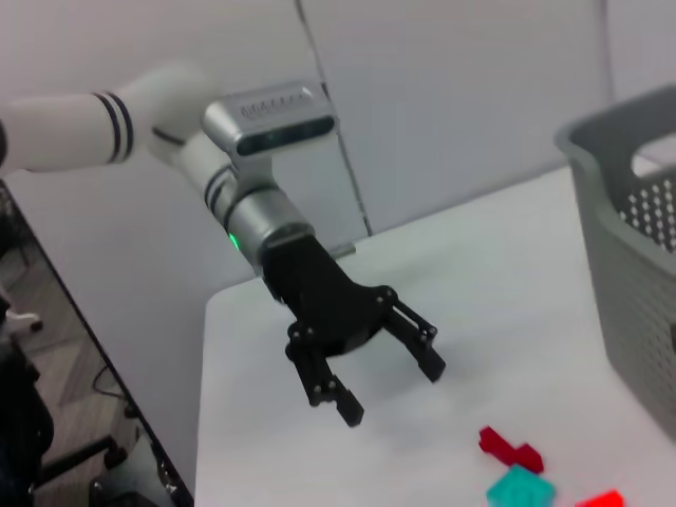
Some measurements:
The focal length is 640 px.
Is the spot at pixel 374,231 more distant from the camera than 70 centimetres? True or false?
True
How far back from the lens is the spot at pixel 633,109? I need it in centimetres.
46.3 centimetres
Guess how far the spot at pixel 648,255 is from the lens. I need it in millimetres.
360 millimetres
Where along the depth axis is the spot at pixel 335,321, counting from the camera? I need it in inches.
17.2 inches
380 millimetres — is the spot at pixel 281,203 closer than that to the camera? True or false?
False
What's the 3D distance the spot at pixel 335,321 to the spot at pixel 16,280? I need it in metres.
3.283 metres
